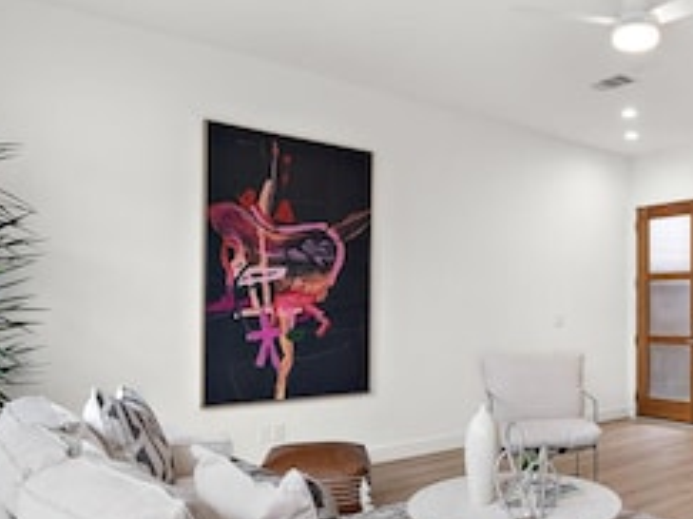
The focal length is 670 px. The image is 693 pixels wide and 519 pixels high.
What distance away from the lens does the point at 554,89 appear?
480 cm

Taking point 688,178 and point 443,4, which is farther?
point 688,178

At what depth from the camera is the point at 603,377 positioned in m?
6.25

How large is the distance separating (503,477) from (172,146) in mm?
2903

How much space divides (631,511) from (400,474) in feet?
5.55

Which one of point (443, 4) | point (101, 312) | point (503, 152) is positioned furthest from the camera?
point (503, 152)

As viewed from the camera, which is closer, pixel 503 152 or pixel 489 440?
pixel 489 440

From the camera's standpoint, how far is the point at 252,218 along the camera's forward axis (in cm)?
475

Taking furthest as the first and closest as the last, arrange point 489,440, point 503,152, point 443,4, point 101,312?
point 503,152, point 101,312, point 443,4, point 489,440

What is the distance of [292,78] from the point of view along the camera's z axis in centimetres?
496

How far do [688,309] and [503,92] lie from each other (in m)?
2.89

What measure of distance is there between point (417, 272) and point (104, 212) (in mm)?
2082

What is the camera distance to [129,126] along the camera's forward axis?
452 centimetres

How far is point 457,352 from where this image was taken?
17.9 feet

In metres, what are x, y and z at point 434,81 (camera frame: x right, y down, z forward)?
(0.69, -1.27, 4.91)

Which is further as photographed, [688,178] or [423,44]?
[688,178]

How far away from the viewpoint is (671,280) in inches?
239

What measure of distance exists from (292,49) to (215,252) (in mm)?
1368

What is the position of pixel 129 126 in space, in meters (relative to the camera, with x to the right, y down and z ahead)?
(-1.13, -0.75, 4.52)

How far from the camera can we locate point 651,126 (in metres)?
5.49

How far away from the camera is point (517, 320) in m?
5.77

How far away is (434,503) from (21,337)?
2561mm

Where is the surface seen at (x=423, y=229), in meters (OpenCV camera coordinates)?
(0.66, -0.23, 5.34)
